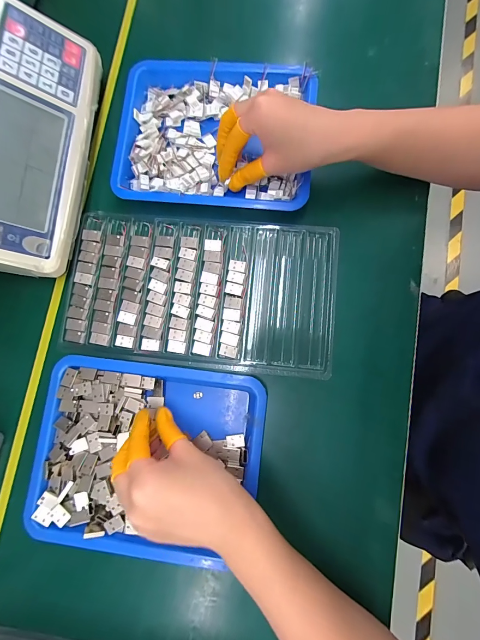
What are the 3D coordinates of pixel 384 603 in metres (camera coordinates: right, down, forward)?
(0.127, 0.249, 0.268)

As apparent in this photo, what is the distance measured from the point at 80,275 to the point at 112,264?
0.037m

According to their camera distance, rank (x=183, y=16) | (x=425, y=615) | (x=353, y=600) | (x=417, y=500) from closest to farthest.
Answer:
(x=353, y=600)
(x=417, y=500)
(x=183, y=16)
(x=425, y=615)

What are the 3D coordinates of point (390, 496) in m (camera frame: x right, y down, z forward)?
(0.147, 0.173, 0.298)

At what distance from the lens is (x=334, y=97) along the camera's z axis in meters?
0.377

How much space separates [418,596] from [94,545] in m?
1.197

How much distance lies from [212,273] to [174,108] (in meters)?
0.207

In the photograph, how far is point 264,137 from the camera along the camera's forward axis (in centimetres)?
28.1

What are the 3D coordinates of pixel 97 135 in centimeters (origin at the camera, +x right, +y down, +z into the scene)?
(-17.2, -22.3, 36.9)

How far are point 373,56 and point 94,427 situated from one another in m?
0.528

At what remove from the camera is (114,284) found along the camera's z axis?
0.337 metres

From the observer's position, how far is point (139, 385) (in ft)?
1.005

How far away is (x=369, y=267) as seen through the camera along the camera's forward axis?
339mm

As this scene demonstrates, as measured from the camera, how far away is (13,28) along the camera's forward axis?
30.9 centimetres

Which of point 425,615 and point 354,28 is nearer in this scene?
point 354,28

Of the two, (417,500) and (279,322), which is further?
(417,500)

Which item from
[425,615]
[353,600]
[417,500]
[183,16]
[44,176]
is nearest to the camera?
[353,600]

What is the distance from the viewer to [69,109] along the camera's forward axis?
13.17 inches

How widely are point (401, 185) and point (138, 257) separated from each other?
306 millimetres

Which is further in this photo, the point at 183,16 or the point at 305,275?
the point at 183,16

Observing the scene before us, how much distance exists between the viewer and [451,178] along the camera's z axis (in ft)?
1.041

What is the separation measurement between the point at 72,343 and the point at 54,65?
0.985 ft

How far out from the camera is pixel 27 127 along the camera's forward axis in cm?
31.6
